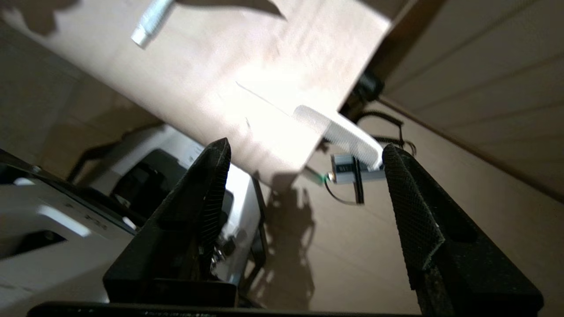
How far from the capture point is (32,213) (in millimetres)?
308

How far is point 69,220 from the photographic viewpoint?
0.322 metres
